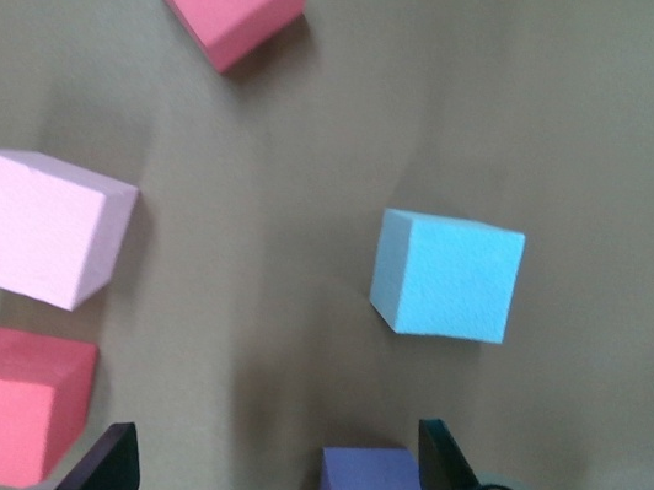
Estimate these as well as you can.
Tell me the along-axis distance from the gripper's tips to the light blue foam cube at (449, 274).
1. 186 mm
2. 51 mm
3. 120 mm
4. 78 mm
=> 4. 78 mm
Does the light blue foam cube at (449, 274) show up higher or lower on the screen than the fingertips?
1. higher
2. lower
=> 1. higher
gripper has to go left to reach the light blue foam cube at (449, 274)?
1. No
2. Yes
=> 1. No
